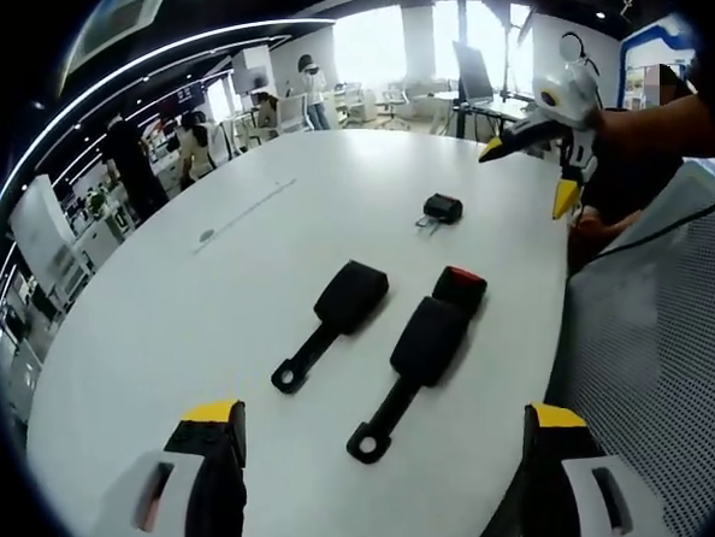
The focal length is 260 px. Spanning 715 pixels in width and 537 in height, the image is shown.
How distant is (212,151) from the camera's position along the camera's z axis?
160.1 centimetres

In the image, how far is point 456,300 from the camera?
0.23 metres

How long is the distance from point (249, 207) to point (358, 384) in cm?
42.4

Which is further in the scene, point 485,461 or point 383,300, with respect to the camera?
point 383,300

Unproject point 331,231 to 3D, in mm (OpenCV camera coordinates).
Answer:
(-38, -54, 369)

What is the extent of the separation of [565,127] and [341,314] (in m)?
0.37

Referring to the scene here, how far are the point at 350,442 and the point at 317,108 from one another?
3.51 meters

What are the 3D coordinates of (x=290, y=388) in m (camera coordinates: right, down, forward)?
(-0.062, 0.106, 0.205)

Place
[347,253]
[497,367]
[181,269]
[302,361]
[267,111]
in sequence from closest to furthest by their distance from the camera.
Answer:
[497,367] → [302,361] → [347,253] → [181,269] → [267,111]

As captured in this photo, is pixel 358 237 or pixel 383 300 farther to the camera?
pixel 358 237

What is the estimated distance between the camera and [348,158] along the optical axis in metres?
0.59

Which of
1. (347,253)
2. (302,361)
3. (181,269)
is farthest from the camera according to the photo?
(181,269)

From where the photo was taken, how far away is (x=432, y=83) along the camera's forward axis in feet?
10.21

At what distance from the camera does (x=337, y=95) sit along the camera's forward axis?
11.350 feet

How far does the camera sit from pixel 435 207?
1.136 ft

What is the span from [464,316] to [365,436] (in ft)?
0.43

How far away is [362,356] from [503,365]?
131mm

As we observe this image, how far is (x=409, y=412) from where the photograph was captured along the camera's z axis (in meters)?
0.18

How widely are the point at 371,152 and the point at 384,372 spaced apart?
0.55m

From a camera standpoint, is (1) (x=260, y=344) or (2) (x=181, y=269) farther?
(2) (x=181, y=269)

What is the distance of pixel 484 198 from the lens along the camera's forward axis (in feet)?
1.26

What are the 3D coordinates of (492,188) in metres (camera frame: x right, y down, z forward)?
(0.247, -0.152, 0.407)

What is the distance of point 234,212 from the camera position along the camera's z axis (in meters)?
0.49
